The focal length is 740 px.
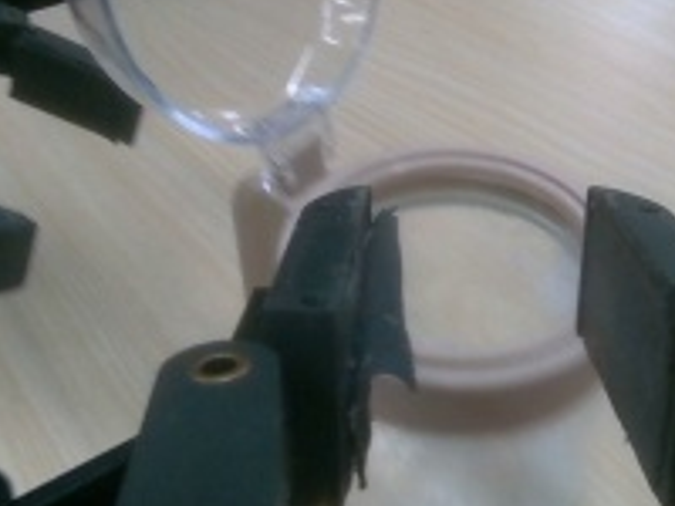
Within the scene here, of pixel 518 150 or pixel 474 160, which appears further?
pixel 518 150

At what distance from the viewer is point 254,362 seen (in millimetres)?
68

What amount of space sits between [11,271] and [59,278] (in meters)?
0.118

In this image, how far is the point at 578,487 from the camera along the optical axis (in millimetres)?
217

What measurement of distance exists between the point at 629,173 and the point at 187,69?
0.762ft

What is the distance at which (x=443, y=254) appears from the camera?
0.185m

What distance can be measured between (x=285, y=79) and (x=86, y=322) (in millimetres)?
145

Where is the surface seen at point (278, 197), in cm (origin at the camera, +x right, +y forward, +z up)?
(-1.4, 17.9, 1.4)

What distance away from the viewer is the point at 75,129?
14.75 inches

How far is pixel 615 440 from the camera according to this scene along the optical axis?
22.7 cm

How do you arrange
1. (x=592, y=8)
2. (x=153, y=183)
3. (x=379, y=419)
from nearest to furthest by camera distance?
1. (x=379, y=419)
2. (x=153, y=183)
3. (x=592, y=8)

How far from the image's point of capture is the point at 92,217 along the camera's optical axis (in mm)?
324

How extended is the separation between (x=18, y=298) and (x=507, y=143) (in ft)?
0.727

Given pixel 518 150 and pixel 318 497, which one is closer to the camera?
pixel 318 497

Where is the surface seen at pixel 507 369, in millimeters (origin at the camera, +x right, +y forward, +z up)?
(32, 134, -21)

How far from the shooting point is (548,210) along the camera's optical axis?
173mm

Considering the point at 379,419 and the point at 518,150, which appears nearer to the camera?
the point at 379,419

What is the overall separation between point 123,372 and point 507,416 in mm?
161

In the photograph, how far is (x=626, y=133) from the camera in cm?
35.0

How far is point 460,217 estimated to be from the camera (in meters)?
0.184

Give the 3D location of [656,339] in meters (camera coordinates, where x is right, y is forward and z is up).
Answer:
(0.034, 0.075, -0.009)

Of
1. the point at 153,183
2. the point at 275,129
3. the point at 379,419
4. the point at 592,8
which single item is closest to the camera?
the point at 379,419
